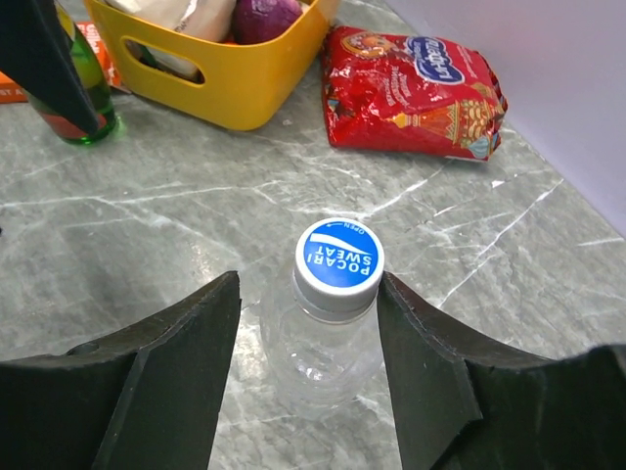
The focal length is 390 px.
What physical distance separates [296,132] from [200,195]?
13.4cm

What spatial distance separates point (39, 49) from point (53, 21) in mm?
17

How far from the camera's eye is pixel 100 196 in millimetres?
360

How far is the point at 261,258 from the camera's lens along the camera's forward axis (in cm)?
35.3

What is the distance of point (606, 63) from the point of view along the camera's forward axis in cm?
39.5

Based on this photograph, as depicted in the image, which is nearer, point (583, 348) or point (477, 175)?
point (583, 348)

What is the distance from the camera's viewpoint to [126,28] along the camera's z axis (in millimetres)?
331

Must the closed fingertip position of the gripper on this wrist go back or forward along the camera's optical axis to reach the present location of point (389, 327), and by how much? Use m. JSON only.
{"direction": "back", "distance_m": 0.032}

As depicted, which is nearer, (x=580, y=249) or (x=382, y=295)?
(x=382, y=295)

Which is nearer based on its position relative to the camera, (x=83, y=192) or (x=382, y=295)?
(x=382, y=295)

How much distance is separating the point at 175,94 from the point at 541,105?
16.98 inches

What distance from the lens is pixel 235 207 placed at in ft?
1.236

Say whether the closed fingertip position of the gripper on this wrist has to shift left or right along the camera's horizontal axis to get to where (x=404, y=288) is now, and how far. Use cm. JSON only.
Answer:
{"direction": "right", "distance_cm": 3.2}

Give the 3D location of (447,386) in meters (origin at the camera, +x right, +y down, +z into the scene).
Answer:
(0.021, 0.025, 0.063)

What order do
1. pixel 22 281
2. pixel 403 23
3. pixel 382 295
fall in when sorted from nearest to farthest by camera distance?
pixel 382 295, pixel 22 281, pixel 403 23

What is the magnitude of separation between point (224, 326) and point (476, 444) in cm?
8.7

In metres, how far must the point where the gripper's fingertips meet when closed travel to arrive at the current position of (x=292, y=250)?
0.214

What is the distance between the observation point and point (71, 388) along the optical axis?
5.2 cm

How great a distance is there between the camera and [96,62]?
346 mm

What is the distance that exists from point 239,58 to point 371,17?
1.147ft

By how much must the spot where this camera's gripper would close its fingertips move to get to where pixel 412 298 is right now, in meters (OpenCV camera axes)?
(0.032, 0.000, -0.039)

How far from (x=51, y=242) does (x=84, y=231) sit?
2.7 centimetres

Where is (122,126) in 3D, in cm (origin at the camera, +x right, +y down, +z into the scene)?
(-21.0, -11.3, 40.6)

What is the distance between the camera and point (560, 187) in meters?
0.458

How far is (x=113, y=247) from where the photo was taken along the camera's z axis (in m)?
0.337

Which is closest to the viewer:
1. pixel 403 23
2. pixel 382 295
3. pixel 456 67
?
pixel 382 295

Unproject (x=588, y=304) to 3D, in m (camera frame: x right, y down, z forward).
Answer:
(0.268, 0.071, 0.381)
